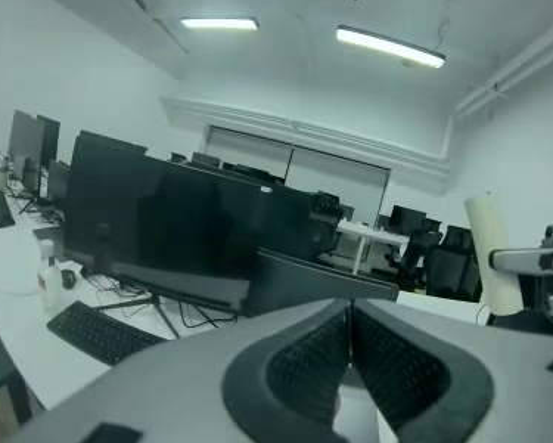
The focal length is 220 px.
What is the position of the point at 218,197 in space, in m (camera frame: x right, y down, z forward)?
(-0.150, -0.061, 0.595)

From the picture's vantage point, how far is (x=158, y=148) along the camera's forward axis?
4219 mm

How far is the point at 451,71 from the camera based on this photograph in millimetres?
1952

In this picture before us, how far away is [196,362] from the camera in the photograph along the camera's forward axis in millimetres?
66

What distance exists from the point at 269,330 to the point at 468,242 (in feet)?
5.563

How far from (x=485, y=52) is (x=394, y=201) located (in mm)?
2554

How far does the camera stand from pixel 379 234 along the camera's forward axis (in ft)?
9.850

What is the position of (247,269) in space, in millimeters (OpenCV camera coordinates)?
(-82, 131, 632)

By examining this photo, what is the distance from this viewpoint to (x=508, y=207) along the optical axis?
56.75 inches

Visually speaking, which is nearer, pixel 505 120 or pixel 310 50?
pixel 505 120

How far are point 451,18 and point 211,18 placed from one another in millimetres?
2837

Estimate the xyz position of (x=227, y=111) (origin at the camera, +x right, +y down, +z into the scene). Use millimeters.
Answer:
(-862, -1738, 3447)

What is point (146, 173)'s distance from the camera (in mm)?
594

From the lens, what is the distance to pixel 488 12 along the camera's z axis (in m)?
0.906

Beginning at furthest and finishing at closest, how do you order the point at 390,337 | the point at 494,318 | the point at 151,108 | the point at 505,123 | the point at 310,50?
1. the point at 151,108
2. the point at 310,50
3. the point at 505,123
4. the point at 494,318
5. the point at 390,337

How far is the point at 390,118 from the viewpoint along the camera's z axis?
2.812 metres

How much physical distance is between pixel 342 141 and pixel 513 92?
2.405m

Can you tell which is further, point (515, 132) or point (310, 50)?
point (310, 50)

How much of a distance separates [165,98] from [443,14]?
4580 mm

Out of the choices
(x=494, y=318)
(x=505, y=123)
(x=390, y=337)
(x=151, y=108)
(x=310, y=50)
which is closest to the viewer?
(x=390, y=337)

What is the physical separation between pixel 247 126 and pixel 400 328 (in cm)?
400.8

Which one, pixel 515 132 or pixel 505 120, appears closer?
pixel 515 132

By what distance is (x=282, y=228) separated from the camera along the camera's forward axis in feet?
2.938
